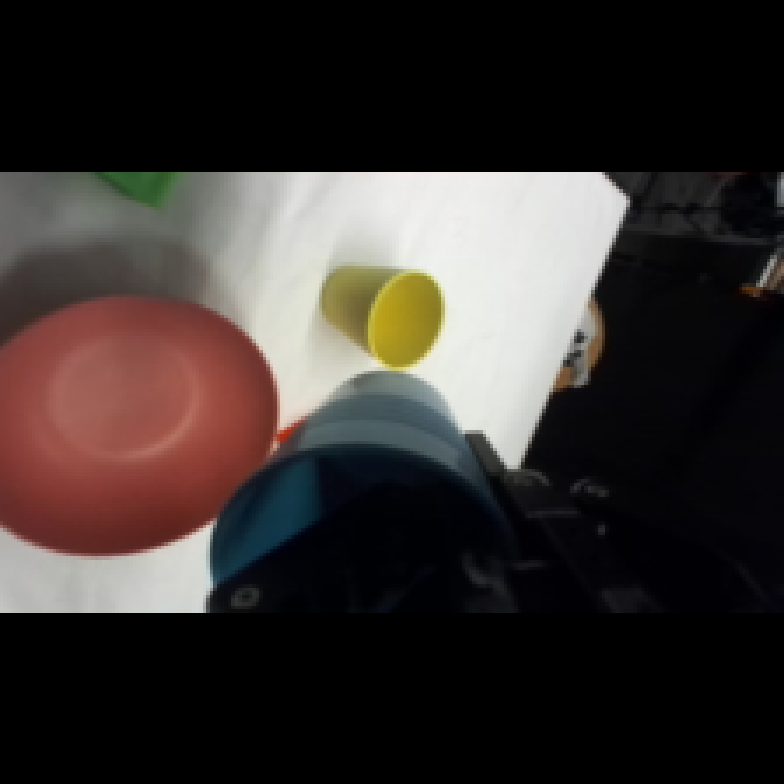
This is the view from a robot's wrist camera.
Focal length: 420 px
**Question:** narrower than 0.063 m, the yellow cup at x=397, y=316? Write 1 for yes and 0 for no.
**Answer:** 0

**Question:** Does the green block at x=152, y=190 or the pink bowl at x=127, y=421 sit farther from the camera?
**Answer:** the pink bowl

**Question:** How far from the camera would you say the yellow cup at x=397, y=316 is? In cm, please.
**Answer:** 38.8 cm

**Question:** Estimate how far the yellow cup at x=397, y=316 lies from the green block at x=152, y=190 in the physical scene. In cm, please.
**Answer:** 21.3 cm

